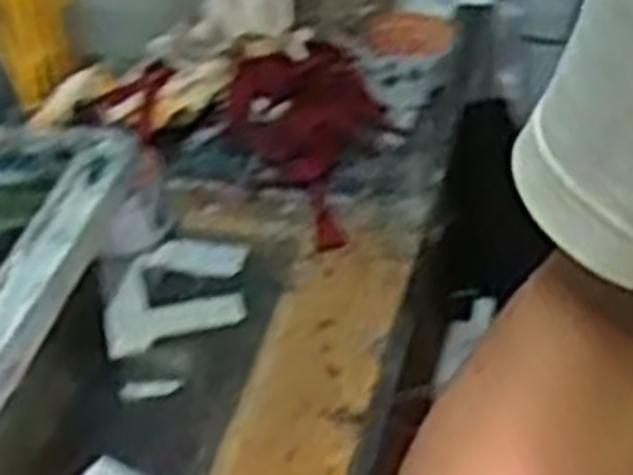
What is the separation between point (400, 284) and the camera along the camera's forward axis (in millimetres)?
885

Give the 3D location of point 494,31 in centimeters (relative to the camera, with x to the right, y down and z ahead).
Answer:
(15.8, -18.3, 117.5)

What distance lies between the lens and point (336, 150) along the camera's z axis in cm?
99.4

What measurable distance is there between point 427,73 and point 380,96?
0.041m

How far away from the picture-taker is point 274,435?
768 millimetres

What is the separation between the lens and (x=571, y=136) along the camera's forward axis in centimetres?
41.7

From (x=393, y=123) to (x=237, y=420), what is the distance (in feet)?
1.057

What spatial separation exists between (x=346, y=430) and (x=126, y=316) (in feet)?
0.622

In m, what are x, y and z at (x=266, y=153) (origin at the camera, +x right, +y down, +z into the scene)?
(-0.038, -0.063, 0.997)

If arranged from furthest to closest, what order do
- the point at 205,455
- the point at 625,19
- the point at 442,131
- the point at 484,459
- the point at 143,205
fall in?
the point at 442,131, the point at 143,205, the point at 205,455, the point at 484,459, the point at 625,19

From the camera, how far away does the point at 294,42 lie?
41.70 inches

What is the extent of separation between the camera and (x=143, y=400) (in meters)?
0.826

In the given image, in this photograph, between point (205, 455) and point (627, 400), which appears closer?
point (627, 400)

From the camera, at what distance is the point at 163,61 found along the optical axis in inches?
42.00

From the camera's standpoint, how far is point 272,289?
887 millimetres

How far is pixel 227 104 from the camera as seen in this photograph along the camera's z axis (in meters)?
1.032

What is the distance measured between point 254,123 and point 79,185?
0.681 feet

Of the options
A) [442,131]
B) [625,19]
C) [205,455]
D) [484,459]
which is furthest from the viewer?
[442,131]

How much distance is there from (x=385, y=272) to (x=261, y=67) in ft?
0.805

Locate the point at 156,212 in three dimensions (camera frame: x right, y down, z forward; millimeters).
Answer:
(-112, -18, 924)

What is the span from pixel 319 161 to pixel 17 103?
0.278m

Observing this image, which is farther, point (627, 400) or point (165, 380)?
point (165, 380)

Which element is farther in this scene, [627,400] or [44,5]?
[44,5]
